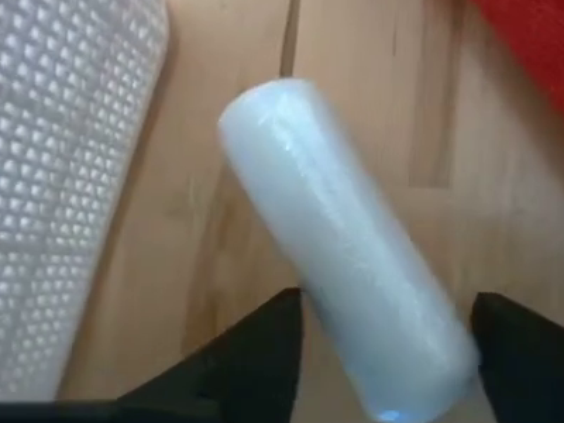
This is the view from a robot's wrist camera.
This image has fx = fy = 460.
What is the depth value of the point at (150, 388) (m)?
0.064

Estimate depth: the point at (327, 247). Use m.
0.102

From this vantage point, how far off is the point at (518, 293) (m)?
0.112

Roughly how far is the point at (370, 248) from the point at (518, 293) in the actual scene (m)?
0.046

